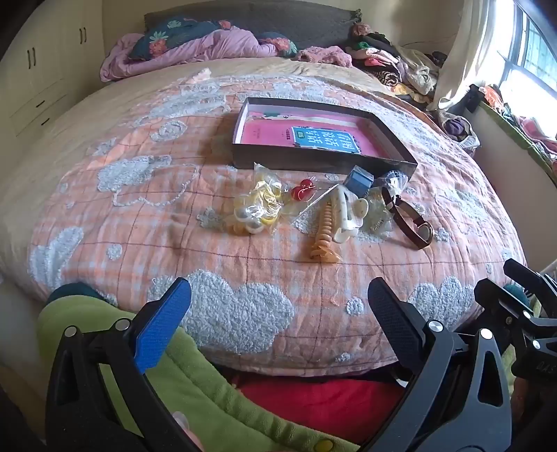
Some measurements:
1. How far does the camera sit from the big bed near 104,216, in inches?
8.9
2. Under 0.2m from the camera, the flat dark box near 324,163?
nope
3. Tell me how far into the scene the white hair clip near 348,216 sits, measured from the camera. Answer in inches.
9.6
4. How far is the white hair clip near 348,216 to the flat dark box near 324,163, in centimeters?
9.6
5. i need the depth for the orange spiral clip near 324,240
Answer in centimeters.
22.7
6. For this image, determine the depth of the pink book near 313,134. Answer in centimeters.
38.1
